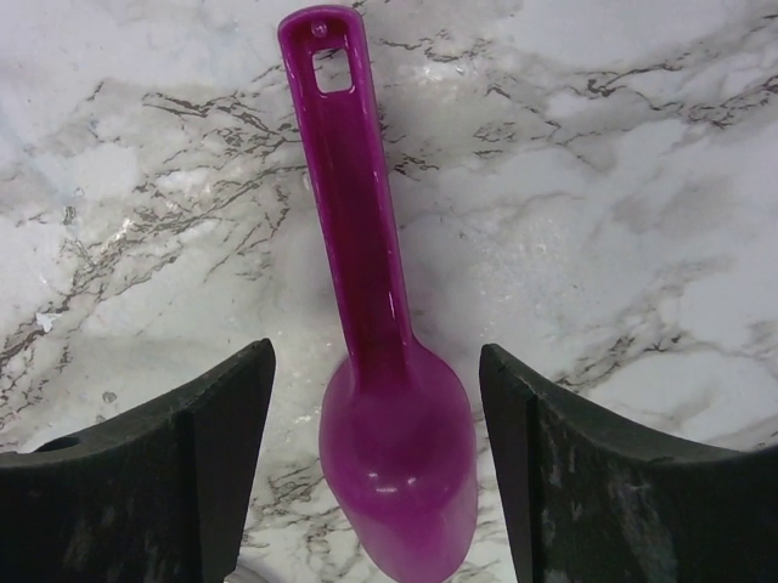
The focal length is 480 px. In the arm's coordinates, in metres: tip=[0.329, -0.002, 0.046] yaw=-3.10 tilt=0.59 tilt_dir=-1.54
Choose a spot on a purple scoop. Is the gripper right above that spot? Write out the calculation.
Purple scoop: at (398, 431)
Where the gripper would land: (375, 339)
Gap right in the picture ≈ 0.007 m
Gap up in the picture ≈ -0.027 m
Picture right, in the arm's axes = (cos(yaw), sin(yaw)) = (cos(-3.10), sin(-3.10)) = (-0.999, -0.042)
Picture up, in the arm's axes = (-sin(yaw), cos(yaw)) = (0.042, -0.999)
Move = gap right × picture right + gap up × picture up = 0.007 × (-0.999, -0.042) + (-0.027) × (0.042, -0.999) = (-0.008, 0.027) m
New position = tip + move = (0.329, -0.002) + (-0.008, 0.027) = (0.321, 0.025) m
Length of the move = √((-0.008)² + 0.027²) = 0.028 m
Lined up (within 0.02 m)? 0.028 ≥ 0.02, so no
